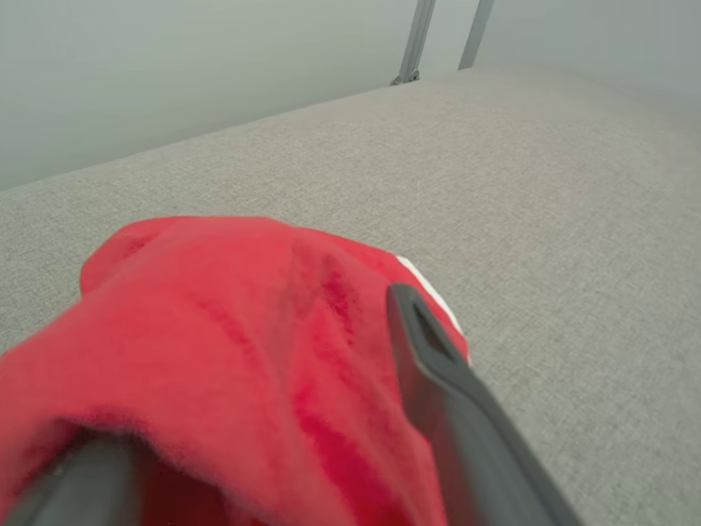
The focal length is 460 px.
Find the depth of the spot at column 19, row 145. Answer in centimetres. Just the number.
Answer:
52.7
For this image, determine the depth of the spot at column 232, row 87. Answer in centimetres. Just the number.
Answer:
74.3
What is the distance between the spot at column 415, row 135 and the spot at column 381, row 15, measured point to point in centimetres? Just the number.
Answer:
63.9
